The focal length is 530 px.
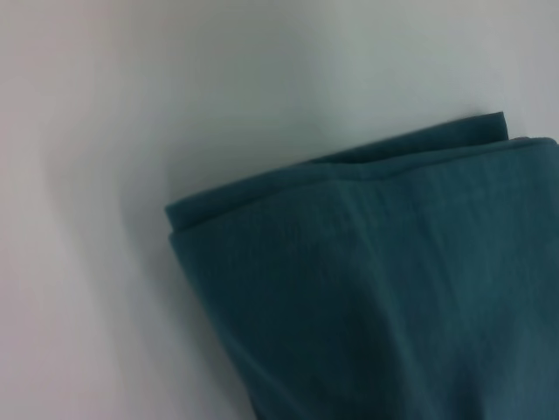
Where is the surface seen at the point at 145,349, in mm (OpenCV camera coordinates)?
(-43, 46, 180)

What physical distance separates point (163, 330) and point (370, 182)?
0.128 m

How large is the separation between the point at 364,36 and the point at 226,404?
194 millimetres

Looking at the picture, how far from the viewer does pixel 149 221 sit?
18.9cm

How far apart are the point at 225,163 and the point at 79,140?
57mm

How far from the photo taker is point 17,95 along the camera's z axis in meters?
0.168

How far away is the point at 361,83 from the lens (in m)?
0.271

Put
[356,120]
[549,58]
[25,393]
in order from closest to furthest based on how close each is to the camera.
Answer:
[25,393]
[356,120]
[549,58]

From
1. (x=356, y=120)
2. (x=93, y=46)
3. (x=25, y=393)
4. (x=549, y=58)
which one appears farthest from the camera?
(x=549, y=58)

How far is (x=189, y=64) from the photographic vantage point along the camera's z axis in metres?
0.209

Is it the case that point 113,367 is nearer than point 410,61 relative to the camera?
Yes

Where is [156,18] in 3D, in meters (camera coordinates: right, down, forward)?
(-0.044, -0.074, 0.204)

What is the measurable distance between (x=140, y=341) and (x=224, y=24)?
0.432 feet

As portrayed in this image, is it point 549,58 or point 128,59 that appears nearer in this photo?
point 128,59

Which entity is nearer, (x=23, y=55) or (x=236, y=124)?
(x=23, y=55)

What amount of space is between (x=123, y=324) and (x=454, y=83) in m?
0.244

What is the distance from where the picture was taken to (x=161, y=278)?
0.188 m

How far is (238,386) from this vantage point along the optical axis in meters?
0.201

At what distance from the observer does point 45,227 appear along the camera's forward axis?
167 mm

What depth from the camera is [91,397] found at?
0.548ft

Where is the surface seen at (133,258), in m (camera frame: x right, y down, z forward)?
(-0.048, 0.016, 0.183)

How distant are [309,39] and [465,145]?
12.5cm

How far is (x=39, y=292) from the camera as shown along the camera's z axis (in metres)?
0.163
